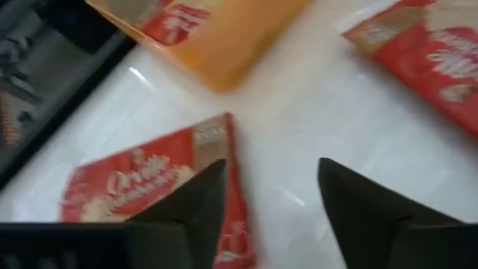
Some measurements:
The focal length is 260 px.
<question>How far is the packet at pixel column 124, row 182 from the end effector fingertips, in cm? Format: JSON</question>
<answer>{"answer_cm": 13.9}</answer>
